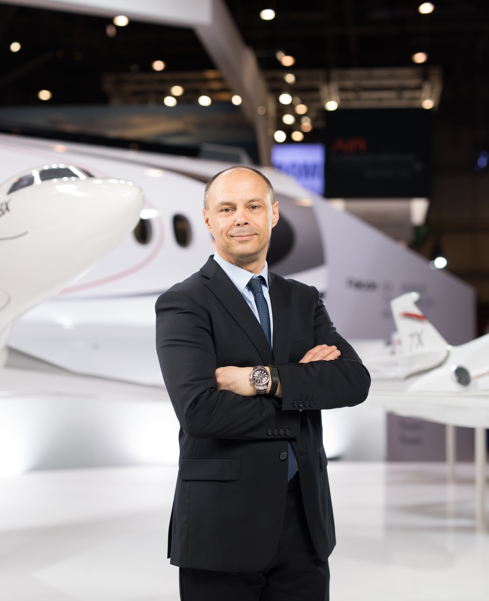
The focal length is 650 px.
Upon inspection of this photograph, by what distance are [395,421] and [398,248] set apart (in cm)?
290

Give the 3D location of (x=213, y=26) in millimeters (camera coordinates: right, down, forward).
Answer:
(-459, -4039, 9625)

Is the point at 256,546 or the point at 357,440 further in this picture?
the point at 357,440

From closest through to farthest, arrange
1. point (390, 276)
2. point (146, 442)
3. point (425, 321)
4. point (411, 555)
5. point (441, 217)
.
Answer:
point (411, 555) → point (425, 321) → point (146, 442) → point (390, 276) → point (441, 217)

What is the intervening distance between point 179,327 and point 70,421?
651 centimetres

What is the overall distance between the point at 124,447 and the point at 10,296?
4.51 metres

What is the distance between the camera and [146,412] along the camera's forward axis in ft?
27.2

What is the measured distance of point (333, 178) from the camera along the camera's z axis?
44.0ft

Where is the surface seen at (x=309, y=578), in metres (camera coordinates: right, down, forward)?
(0.20, 0.86, 2.02)

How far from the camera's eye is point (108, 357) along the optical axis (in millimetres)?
7297

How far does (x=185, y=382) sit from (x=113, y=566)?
298 centimetres

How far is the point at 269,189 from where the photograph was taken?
2139 millimetres

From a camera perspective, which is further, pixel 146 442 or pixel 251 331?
pixel 146 442

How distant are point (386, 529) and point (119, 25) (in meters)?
17.0

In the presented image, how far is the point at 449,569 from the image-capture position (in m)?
4.40

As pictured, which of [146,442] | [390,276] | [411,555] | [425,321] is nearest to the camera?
[411,555]

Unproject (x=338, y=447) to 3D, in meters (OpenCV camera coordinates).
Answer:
(1.29, 2.01, 8.96)

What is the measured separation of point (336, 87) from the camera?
17953 millimetres

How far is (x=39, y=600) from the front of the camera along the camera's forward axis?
372 centimetres

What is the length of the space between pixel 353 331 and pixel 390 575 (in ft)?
18.5

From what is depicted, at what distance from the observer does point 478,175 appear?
27672mm

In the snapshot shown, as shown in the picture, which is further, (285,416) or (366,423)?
(366,423)

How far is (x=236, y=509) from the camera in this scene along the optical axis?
1.91 m
